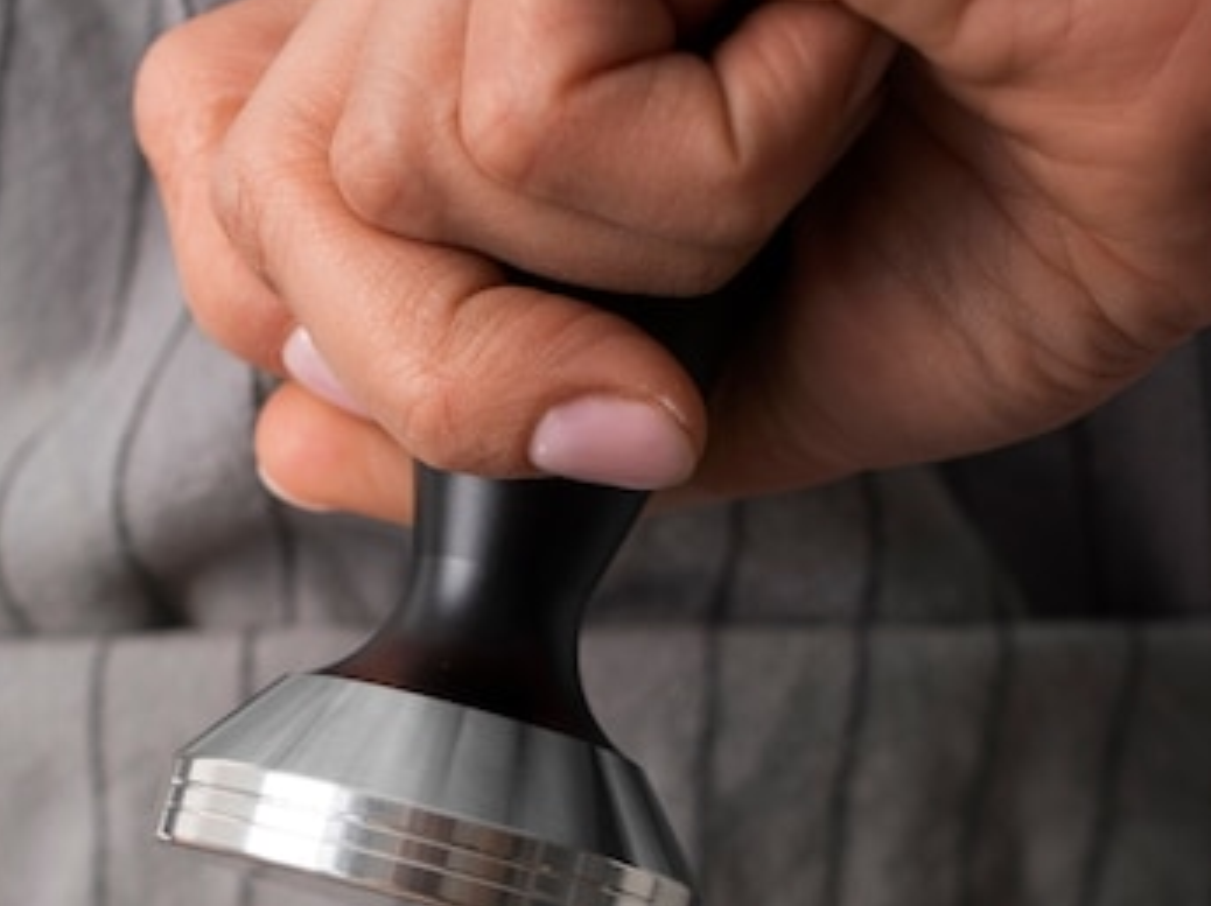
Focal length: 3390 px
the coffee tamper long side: 3 in
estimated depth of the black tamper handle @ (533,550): 15 in
